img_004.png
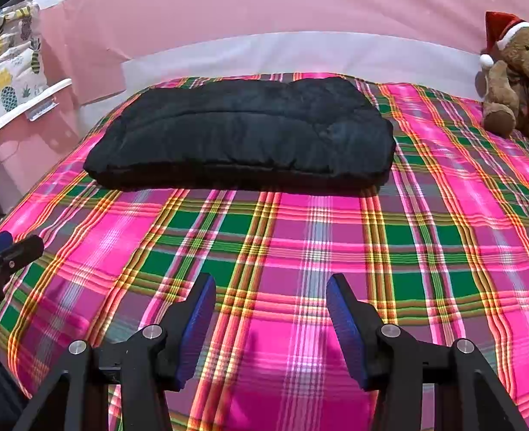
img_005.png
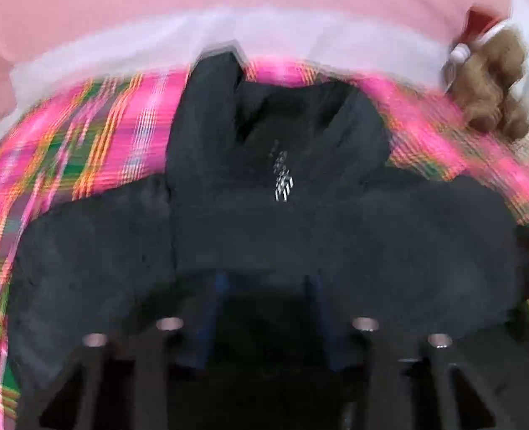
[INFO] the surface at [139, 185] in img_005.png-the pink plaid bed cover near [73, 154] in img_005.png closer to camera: surface at [139, 185] in img_005.png
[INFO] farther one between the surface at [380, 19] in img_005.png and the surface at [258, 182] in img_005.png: surface at [380, 19] in img_005.png
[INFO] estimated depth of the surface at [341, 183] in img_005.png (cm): 23.8
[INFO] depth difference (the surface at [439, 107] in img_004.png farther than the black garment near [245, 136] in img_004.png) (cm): 27.3
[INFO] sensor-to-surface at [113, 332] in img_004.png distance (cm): 21.3
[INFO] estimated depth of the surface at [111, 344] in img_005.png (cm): 6.5
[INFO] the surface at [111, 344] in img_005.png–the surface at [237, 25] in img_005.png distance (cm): 64.4
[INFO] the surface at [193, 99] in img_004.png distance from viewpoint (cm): 38.1
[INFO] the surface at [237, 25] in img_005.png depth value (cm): 48.4
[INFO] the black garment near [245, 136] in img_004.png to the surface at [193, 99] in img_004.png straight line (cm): 13.0
